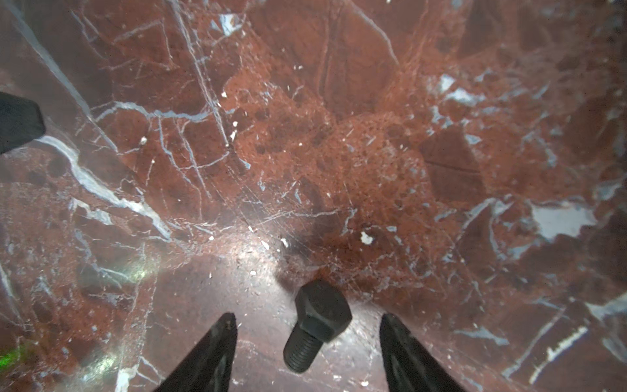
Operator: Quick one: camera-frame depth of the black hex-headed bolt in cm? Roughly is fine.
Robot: 9
